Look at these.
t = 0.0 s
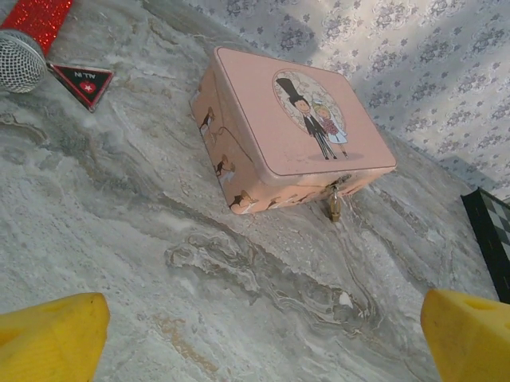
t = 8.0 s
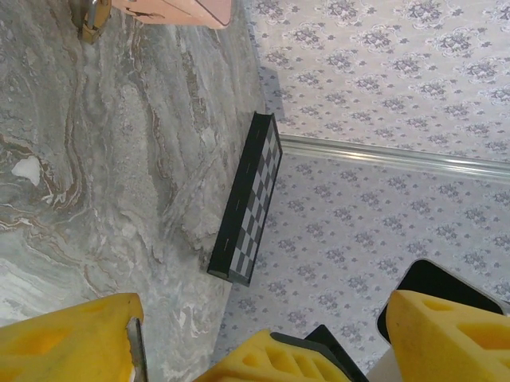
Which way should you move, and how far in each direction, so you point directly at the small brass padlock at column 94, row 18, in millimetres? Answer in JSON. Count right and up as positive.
{"right_mm": -120, "up_mm": 88}
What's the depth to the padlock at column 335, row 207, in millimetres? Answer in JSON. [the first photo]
{"estimate_mm": 414}
